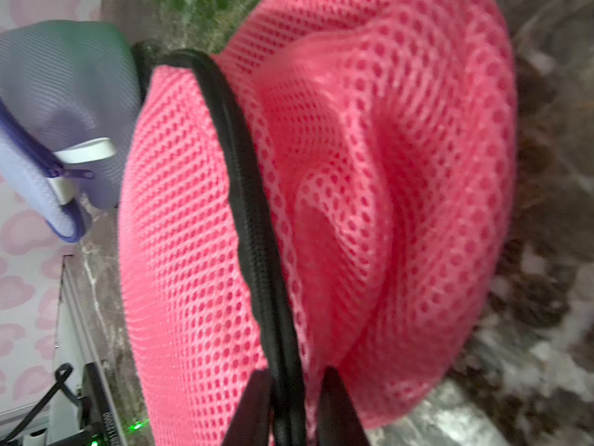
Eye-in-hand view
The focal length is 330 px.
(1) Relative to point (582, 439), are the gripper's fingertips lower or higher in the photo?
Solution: Higher
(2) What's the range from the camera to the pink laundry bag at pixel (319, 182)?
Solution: ~3.2 inches
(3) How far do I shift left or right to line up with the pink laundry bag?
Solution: Right by 0.3 inches
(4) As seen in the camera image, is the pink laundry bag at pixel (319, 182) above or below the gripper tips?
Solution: Above
